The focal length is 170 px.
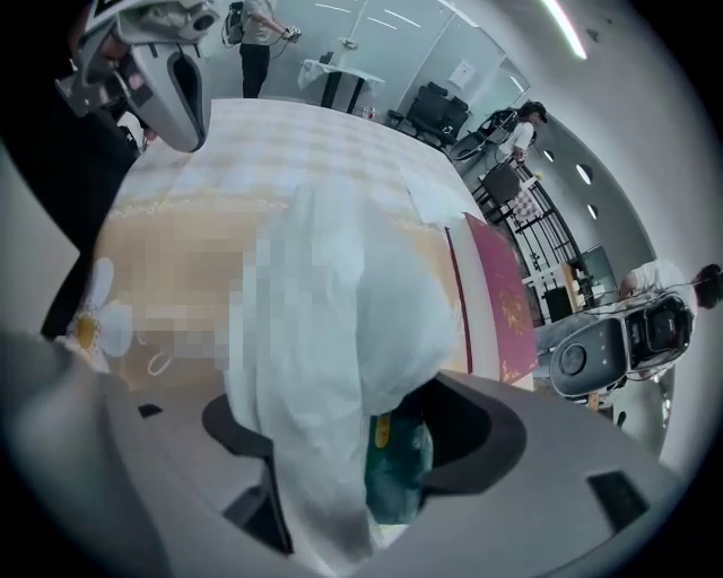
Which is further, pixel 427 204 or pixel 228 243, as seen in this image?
pixel 427 204

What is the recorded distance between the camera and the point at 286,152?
0.220m

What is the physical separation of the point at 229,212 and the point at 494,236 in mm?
411

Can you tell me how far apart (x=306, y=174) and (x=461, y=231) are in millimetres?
257

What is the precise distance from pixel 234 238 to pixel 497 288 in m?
0.341

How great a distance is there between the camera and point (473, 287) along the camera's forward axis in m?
0.221

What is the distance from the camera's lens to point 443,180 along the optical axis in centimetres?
38.0

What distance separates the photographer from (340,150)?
0.268 meters

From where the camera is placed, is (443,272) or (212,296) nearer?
(212,296)

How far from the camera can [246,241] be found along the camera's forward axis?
0.514 ft

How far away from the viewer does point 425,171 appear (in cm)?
35.9

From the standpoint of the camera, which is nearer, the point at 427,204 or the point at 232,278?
the point at 232,278

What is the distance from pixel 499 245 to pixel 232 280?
1.329 ft

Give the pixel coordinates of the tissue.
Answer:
(340, 339)

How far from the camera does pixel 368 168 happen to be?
27.4 cm

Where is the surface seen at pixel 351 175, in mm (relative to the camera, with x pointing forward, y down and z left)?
(249, -178, 12)

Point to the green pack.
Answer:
(398, 469)

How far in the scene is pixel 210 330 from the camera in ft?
0.389

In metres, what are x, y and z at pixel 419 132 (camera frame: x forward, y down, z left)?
(2.020, -2.339, -0.926)
